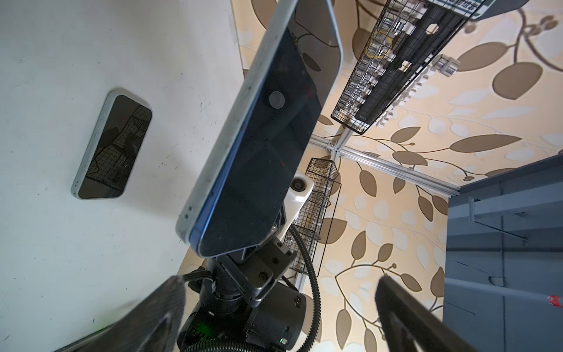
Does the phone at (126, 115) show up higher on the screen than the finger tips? yes
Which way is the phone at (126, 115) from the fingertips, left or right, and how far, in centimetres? left by 22.8 cm
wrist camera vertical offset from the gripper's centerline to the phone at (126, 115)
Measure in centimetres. up by 3.2 cm
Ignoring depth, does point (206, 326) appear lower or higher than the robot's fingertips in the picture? lower
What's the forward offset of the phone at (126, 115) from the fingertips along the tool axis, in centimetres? 23.4 cm
